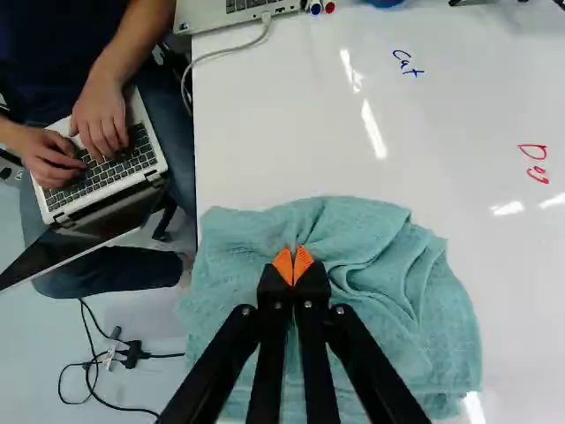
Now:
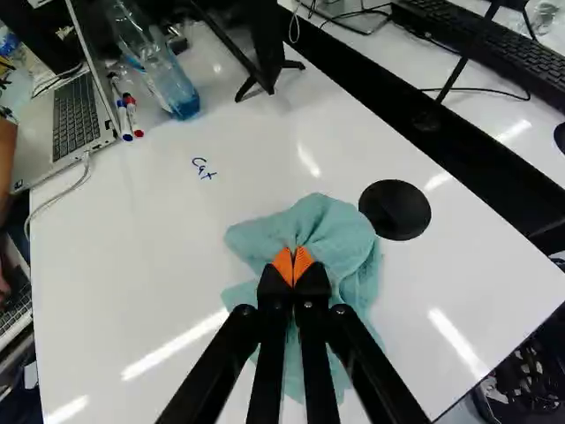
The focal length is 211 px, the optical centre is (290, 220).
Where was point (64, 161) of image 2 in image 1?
[239, 15]
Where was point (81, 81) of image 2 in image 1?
out of view
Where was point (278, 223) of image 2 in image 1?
moved
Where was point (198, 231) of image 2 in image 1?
[399, 127]
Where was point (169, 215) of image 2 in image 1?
[362, 101]
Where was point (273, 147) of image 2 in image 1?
[499, 64]
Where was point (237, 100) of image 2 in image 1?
[451, 3]
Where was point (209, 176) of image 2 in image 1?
[414, 73]
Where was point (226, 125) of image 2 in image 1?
[437, 26]
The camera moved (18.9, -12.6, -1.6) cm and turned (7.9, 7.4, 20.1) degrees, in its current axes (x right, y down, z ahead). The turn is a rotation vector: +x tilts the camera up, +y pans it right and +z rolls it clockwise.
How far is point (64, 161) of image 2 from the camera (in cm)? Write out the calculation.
Match in image 1: (239, 15)
Lens distortion: too large to triangulate
Depth ≈ 37.9 cm
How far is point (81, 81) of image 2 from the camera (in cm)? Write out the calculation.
Match in image 1: out of view, so can't triangulate
Depth ≈ 48.4 cm
